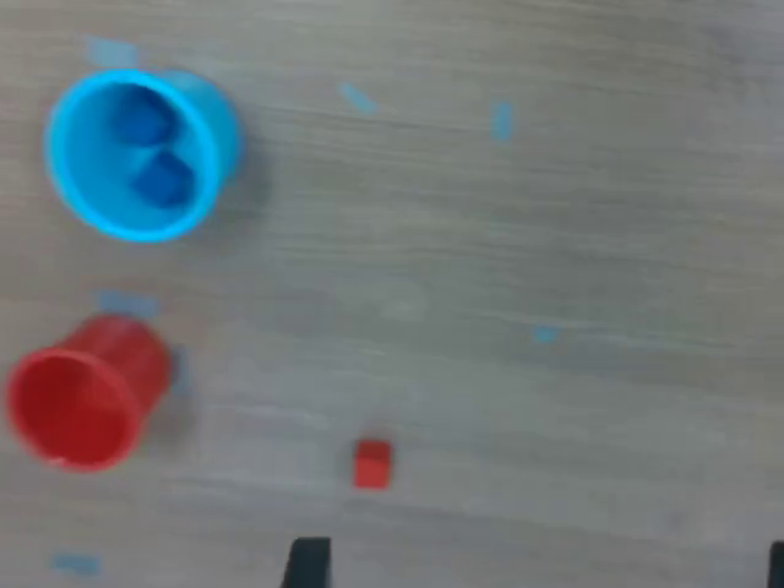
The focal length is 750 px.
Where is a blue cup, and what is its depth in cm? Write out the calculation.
Position in the image: (96, 168)
Edges: (143, 71), (143, 241)
Span in the image = 241 − 71 = 170 px
True span ≈ 9.8 cm
Depth = focal length × true span ÷ span in the image = 750 × 9.8 ÷ 170 = 43.2 cm
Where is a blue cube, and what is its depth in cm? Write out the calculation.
Position in the image: (164, 180)
Edges: (147, 202), (185, 164)
Span in the image = √((185 − 147)² + (202 − 164)²) = 54 px
True span ≈ 3.6 cm
Depth = focal length × true span ÷ span in the image = 750 × 3.6 ÷ 54 = 50.0 cm
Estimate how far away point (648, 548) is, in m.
0.580
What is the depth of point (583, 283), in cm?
50.6
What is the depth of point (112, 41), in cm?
48.2
